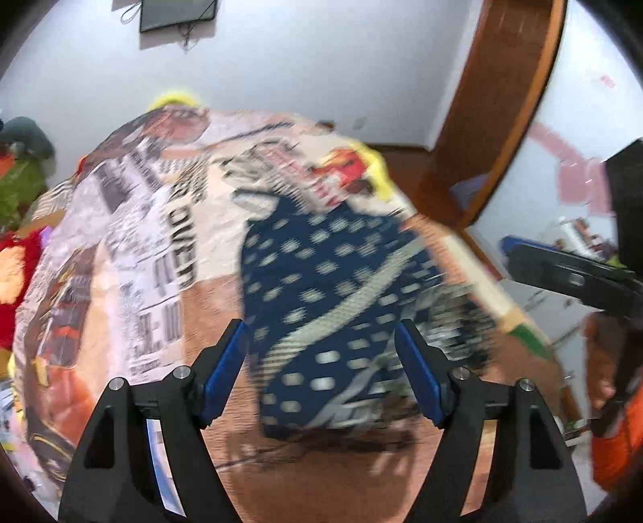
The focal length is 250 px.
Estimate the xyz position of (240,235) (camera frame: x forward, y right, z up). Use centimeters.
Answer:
(33.2, -11.7, 3.4)

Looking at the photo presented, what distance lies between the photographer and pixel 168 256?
30.4cm

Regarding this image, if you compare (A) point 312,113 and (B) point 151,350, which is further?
(A) point 312,113

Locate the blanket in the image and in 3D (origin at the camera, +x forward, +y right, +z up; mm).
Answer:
(133, 250), at (300, -296, 15)

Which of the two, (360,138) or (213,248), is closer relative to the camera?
(213,248)

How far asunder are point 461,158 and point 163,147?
2137 mm

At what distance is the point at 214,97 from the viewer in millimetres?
1086

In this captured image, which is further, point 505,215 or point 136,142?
point 505,215

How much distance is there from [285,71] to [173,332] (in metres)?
1.495

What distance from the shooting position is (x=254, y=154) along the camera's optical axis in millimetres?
430

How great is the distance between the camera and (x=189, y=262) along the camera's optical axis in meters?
0.305

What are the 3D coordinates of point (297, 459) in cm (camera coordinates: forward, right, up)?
(15.8, -2.2, -17.1)

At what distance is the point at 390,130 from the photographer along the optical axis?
5.917ft

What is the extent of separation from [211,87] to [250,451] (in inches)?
60.43

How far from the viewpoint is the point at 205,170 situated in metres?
0.362

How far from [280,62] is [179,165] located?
1121 mm

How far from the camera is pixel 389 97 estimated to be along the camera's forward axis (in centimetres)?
154.4

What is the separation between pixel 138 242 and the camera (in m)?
0.303
